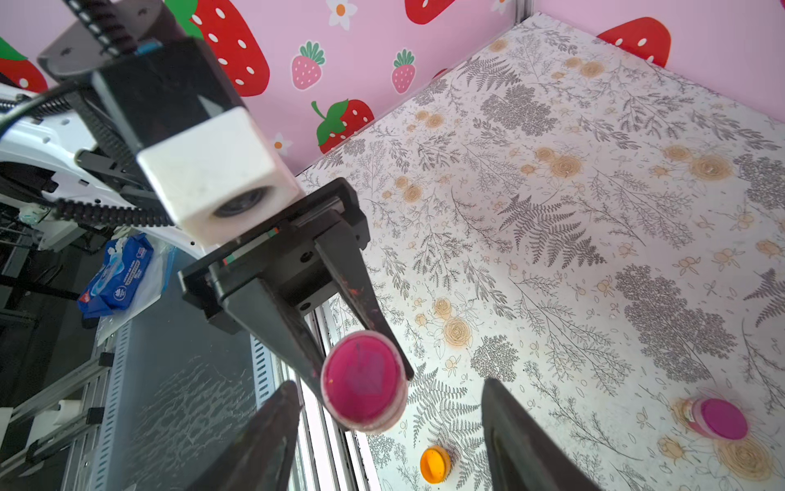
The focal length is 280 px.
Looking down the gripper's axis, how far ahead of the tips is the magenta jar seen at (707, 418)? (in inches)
4.1 inches
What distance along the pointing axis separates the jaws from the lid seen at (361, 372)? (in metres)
0.009 metres
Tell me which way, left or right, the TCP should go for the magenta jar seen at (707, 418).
right
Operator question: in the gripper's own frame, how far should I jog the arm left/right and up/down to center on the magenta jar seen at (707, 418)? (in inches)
right by 12.1 inches and down by 6.8 inches
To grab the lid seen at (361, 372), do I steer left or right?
left
